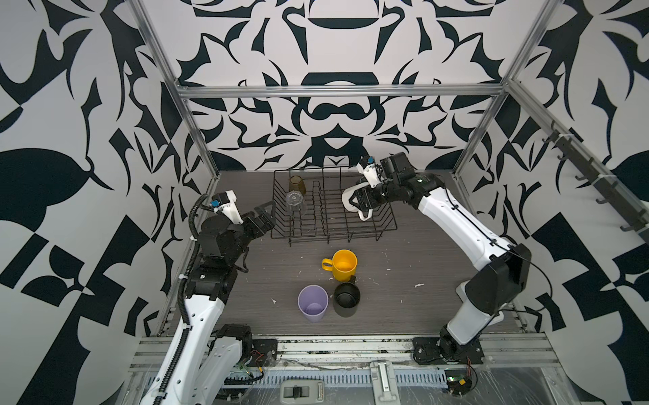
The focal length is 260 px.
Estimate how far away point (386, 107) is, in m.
1.02
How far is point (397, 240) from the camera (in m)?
1.00
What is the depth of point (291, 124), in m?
1.09
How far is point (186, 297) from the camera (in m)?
0.49
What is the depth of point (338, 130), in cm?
110.7
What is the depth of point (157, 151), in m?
0.87
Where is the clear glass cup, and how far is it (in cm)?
(295, 199), 98.5 cm
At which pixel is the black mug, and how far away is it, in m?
(347, 296), 0.854 m
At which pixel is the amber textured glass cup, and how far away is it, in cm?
(296, 184), 105.8 cm
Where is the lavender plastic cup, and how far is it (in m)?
(313, 299), 0.735 m
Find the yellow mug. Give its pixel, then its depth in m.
(343, 264), 0.918 m
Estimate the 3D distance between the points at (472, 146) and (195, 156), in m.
1.23
